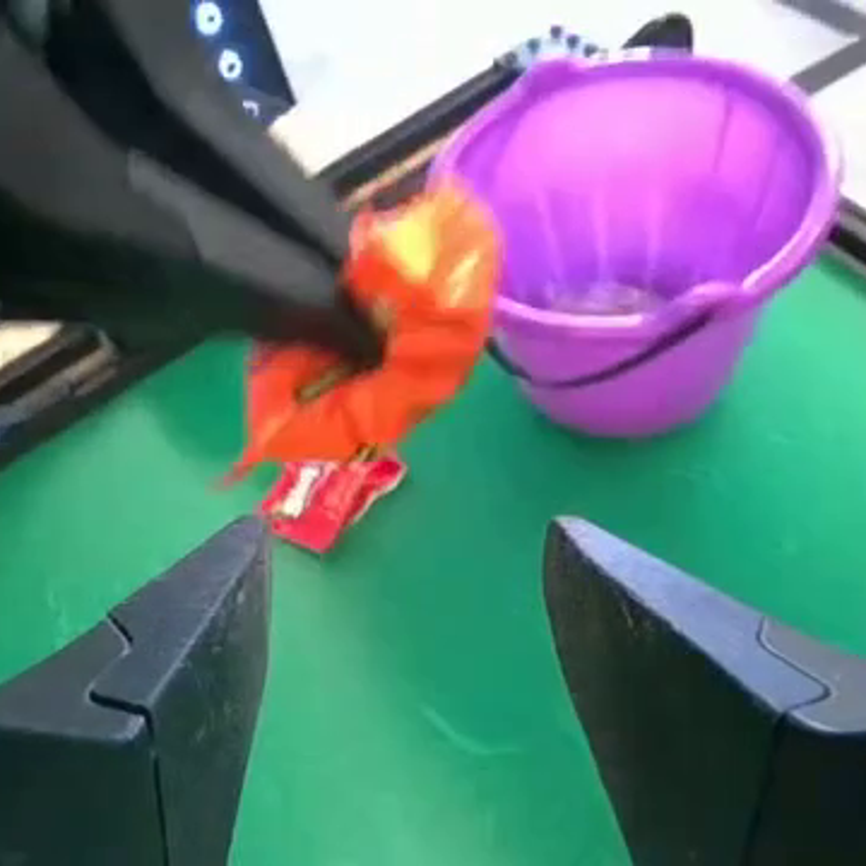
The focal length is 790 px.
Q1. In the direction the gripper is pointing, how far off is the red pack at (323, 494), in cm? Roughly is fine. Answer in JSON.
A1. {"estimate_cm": 30}

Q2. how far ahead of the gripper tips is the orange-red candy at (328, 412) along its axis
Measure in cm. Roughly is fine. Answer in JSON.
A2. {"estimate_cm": 4}

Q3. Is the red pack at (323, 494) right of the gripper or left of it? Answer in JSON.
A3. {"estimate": "left"}

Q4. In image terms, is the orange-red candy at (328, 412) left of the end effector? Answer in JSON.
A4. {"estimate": true}

